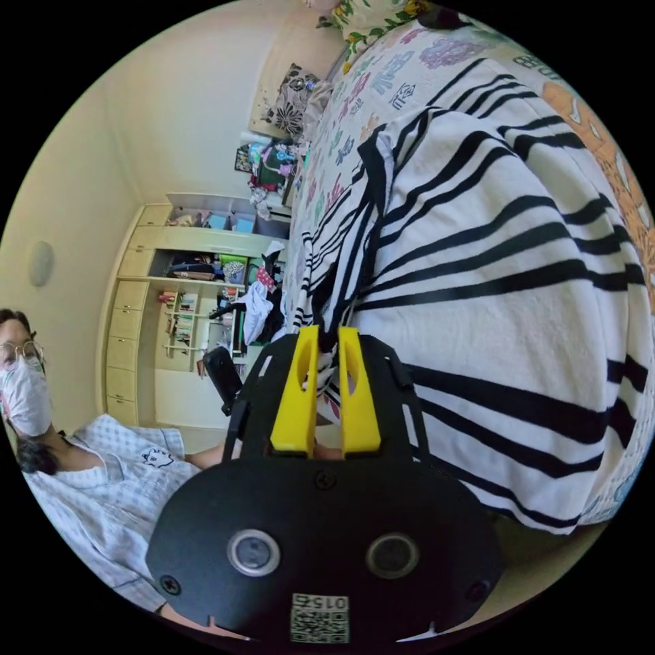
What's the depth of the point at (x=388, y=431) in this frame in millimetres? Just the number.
63
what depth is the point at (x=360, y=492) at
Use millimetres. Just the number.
42
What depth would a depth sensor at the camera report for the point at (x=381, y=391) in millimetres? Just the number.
77
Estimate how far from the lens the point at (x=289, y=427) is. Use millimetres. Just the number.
65
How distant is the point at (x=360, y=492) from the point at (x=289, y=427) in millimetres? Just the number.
34
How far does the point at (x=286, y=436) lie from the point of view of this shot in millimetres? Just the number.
62
